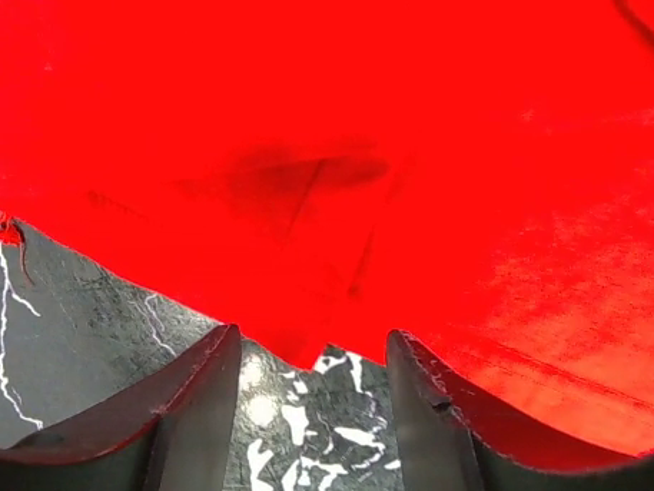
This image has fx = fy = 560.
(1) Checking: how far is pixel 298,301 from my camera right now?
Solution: 161 millimeters
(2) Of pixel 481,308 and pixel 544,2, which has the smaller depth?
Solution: Pixel 544,2
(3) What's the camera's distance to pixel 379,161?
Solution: 149 millimeters
